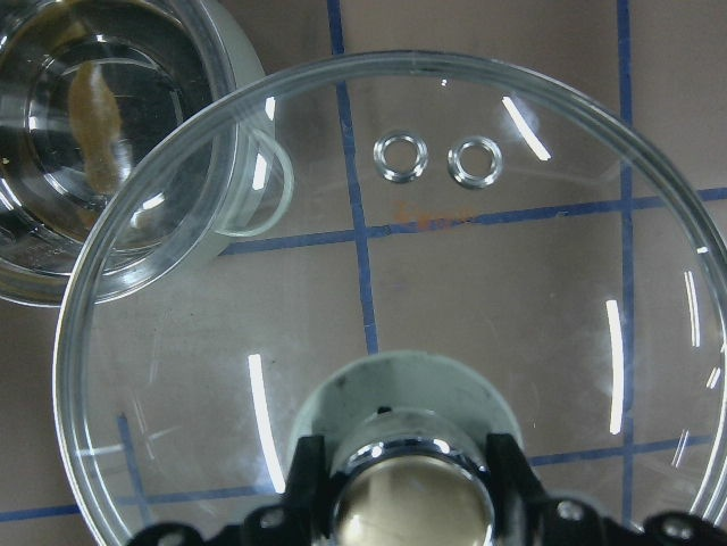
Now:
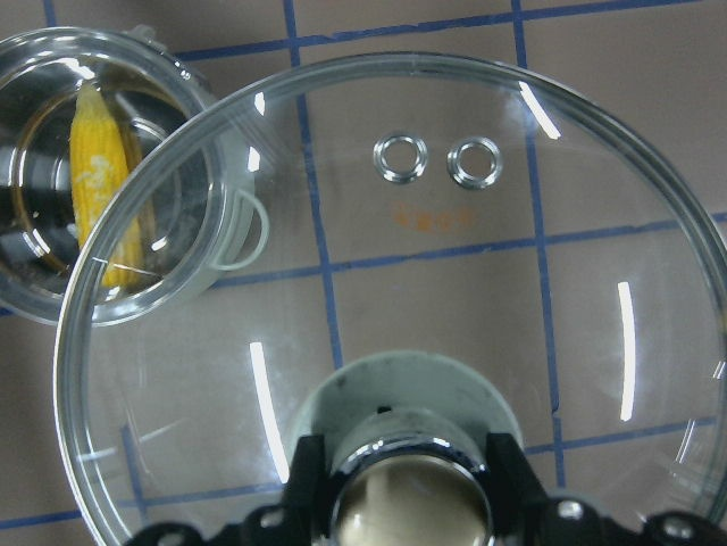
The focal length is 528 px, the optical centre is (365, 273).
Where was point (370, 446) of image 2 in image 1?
moved
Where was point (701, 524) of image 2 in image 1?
on the gripper
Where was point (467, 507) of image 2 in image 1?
moved
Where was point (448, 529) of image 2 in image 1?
moved
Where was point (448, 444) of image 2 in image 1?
moved
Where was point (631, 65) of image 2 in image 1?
out of view
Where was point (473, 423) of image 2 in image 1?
moved
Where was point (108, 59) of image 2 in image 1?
out of view
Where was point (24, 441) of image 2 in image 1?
[24, 427]
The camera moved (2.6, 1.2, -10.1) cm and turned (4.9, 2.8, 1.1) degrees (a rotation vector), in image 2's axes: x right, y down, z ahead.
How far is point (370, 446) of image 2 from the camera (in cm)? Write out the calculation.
In image 1: it moved, so can't triangulate
Depth: about 13.0 cm
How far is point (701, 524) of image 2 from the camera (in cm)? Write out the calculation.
In image 1: it moves with the camera, so can't triangulate
Depth: about 10.1 cm
